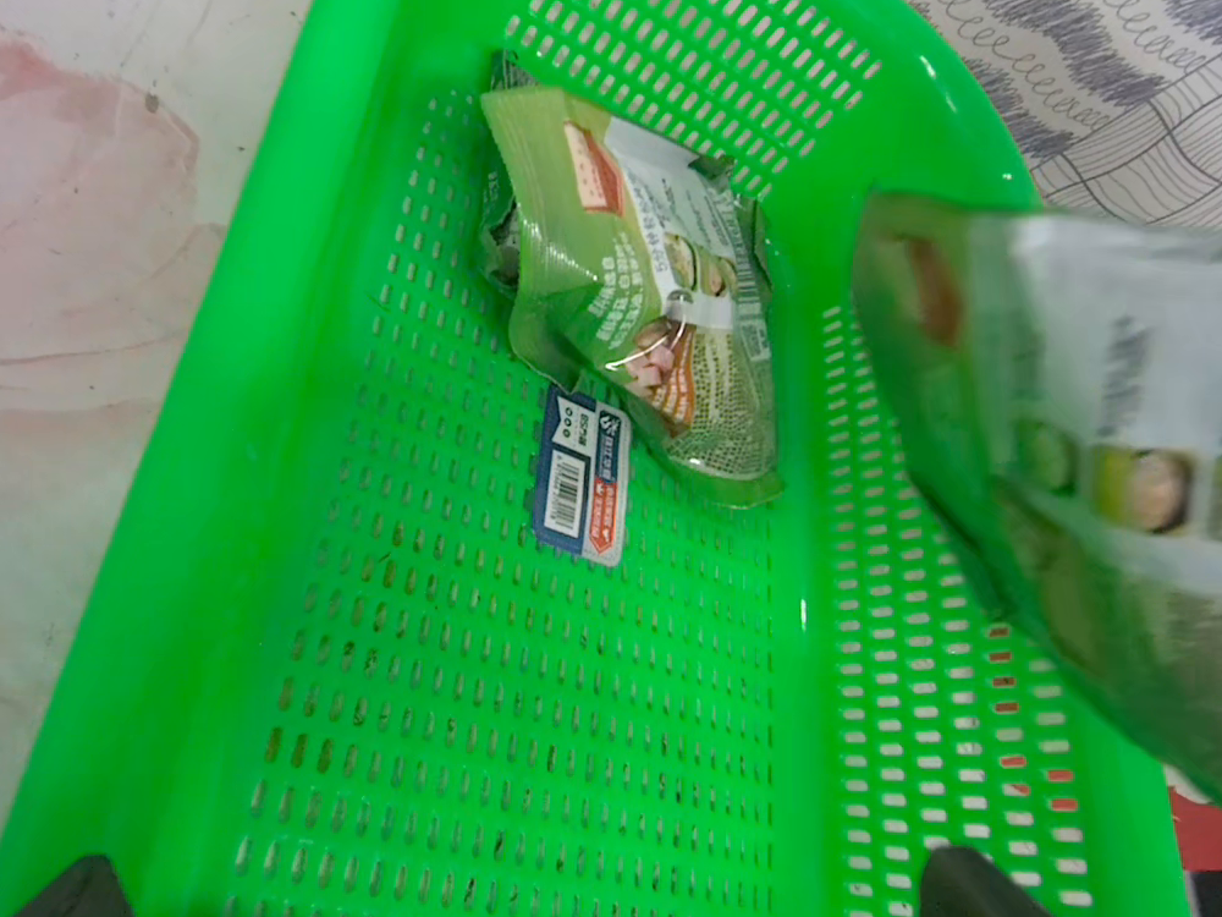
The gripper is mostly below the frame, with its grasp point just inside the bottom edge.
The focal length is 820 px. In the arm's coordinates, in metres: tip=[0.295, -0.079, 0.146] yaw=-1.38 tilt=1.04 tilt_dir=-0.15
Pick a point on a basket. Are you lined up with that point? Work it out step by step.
Basket: pixel (519, 814)
Going straight down, the gripper lands at: (262, 891)
Error right in the image ≈ 0.069 m
Error up in the image ≈ 0.017 m
Image right, in the arm's axes = (cos(yaw), sin(yaw)) = (cos(-1.38), sin(-1.38)) = (0.190, -0.982)
Image up, in the arm's axes = (-sin(yaw), cos(yaw)) = (0.982, 0.190)
Move = error right × image right + error up × image up = 0.069 × (0.190, -0.982) + 0.017 × (0.982, 0.190) = (0.030, -0.065) m
Target = tip + move = (0.295, -0.079) + (0.030, -0.065) = (0.325, -0.144) m
Distance to move = √(0.030² + (-0.065)²) = 0.072 m
Lined up (within 0.02 m)? 0.072 ≥ 0.02, so no
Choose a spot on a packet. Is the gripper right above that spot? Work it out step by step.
Packet: pixel (617, 224)
Going straight down, the gripper lands at: (262, 891)
Error right in the image ≈ 0.059 m
Error up in the image ≈ 0.156 m
Image right, in the arm's axes = (cos(yaw), sin(yaw)) = (cos(-1.38), sin(-1.38)) = (0.190, -0.982)
Image up, in the arm's axes = (-sin(yaw), cos(yaw)) = (0.982, 0.190)
Move = error right × image right + error up × image up = 0.059 × (0.190, -0.982) + 0.156 × (0.982, 0.190) = (0.164, -0.028) m
Target = tip + move = (0.295, -0.079) + (0.164, -0.028) = (0.459, -0.107) m
Distance to move = √(0.164² + (-0.028)²) = 0.166 m
Lined up (within 0.02 m)? 0.166 ≥ 0.02, so no
